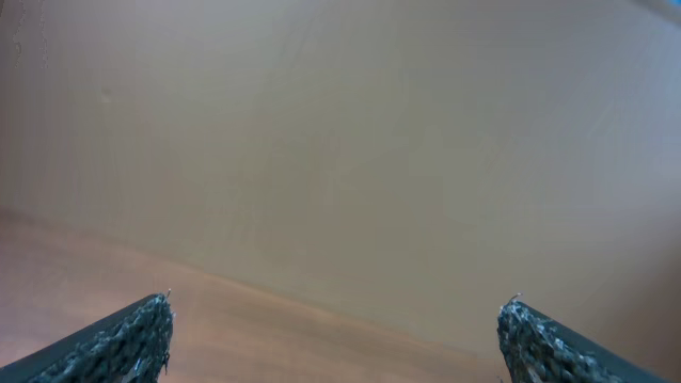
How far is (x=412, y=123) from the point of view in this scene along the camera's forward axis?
0.61 meters

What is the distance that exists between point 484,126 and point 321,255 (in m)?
0.38

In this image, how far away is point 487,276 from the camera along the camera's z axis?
0.68 m

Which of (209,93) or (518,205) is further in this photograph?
(518,205)

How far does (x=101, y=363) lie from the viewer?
0.07 meters

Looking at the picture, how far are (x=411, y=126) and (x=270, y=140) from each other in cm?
24.9

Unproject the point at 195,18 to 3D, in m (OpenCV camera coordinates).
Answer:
(-0.234, -0.280, 0.559)

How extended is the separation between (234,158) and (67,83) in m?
0.29

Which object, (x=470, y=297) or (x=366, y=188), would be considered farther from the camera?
(x=470, y=297)

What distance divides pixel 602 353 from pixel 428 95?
0.59 meters

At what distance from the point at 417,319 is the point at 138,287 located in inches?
19.62

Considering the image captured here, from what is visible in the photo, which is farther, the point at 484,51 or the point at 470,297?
the point at 470,297

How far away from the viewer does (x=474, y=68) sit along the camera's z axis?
609 mm

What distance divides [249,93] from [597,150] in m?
0.66

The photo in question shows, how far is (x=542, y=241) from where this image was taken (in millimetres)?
677

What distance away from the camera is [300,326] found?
573 mm

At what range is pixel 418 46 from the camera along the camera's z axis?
1.947ft

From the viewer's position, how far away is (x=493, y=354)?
71.1 cm

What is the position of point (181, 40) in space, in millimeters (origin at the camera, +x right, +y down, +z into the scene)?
(-258, -247, 561)

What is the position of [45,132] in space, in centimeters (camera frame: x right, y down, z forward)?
(-48.7, -9.7, 56.6)

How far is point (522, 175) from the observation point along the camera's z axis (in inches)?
25.61
